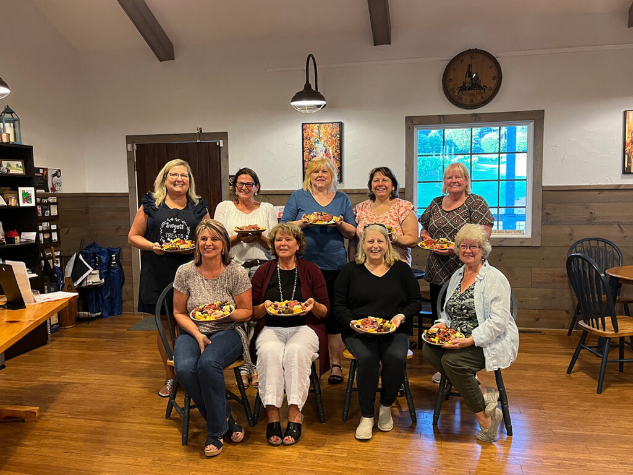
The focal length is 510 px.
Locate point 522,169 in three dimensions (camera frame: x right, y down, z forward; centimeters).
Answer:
(197, -65, 486)

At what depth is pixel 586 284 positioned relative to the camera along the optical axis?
3.39 meters

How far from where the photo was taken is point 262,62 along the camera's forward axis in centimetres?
518

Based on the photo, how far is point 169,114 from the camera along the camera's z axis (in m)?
5.40

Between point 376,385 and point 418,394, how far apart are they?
2.37 feet

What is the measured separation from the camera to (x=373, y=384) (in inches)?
106

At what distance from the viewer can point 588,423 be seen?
9.38 ft

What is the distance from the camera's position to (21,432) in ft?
9.41

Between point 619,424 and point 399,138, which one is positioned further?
point 399,138

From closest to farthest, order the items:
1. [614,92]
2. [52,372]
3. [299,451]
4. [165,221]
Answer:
1. [299,451]
2. [165,221]
3. [52,372]
4. [614,92]

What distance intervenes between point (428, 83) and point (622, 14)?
174cm

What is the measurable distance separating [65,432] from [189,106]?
3.52 meters

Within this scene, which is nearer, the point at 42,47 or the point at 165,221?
the point at 165,221

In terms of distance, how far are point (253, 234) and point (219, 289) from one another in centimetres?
49

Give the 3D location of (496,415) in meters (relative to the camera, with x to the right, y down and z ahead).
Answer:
(0.95, 0.94, 2.68)

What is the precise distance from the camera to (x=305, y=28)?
16.3ft

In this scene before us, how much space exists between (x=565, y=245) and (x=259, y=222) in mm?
3021

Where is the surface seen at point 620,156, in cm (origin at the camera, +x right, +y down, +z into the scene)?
(274, -73, 459)

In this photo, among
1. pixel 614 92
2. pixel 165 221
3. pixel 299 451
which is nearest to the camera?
pixel 299 451

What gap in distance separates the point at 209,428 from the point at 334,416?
768mm

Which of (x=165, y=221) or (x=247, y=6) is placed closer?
(x=165, y=221)

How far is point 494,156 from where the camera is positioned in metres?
4.89

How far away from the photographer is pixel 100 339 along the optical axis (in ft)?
15.2
